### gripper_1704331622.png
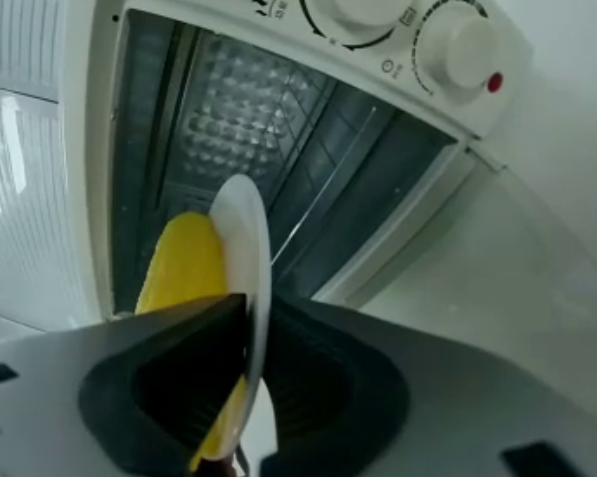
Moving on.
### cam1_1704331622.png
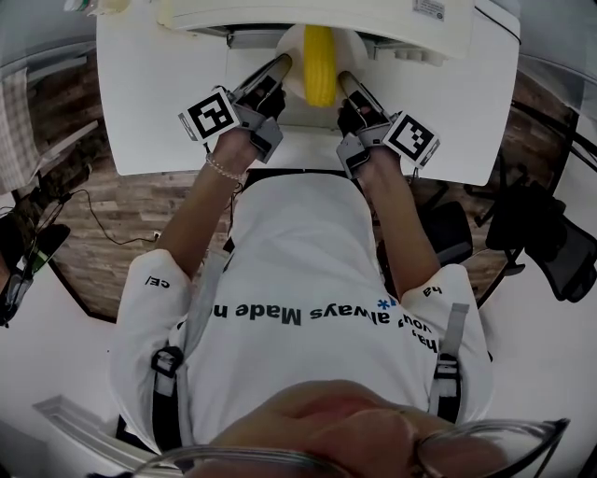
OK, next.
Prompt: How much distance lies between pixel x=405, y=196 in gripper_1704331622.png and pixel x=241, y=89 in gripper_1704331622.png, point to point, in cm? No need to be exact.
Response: 25cm.

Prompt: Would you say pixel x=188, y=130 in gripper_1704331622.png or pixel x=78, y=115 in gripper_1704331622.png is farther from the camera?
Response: Pixel x=188, y=130 in gripper_1704331622.png.

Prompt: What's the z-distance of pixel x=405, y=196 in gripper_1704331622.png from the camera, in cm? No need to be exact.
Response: 21cm.

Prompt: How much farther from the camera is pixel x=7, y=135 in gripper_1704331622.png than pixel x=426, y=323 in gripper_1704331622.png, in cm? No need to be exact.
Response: 6cm.

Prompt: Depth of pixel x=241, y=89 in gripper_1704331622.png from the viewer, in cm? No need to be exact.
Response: 30cm.

